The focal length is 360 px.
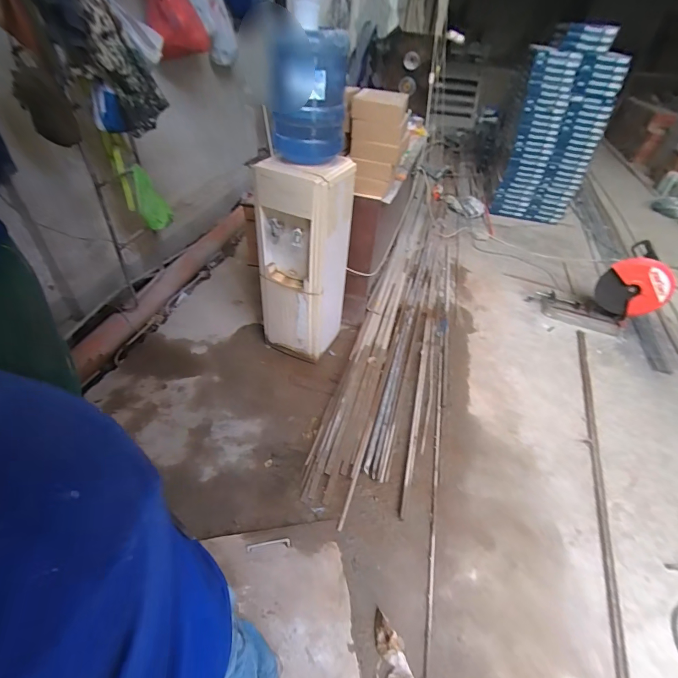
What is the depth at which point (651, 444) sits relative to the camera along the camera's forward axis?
1.676 meters

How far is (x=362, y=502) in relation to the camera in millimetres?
1390

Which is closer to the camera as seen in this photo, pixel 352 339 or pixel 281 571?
pixel 281 571

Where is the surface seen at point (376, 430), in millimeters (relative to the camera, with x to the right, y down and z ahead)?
(163, 396, 1572)

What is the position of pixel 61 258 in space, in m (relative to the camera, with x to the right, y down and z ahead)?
(-1.308, -0.381, 1.715)

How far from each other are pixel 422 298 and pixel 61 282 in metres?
2.011

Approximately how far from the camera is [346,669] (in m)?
1.021

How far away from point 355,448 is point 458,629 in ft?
2.160

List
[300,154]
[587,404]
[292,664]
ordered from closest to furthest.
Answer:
[292,664] → [300,154] → [587,404]

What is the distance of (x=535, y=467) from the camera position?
5.120ft

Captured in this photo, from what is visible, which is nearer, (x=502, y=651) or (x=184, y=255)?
(x=502, y=651)

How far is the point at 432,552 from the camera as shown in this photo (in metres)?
1.267

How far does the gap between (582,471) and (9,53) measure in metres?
2.637

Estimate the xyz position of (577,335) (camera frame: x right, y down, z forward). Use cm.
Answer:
(144.8, -2.4, 221.1)

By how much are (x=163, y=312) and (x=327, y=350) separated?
3.497 ft

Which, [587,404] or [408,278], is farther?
[408,278]

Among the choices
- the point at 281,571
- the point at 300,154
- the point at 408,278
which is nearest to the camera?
the point at 281,571

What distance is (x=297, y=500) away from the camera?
1375 millimetres

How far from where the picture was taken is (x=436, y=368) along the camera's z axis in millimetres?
1917

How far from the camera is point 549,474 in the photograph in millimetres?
1542

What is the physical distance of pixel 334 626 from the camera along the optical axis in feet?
3.551

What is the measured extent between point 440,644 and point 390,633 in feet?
0.519

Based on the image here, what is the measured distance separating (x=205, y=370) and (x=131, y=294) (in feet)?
2.299
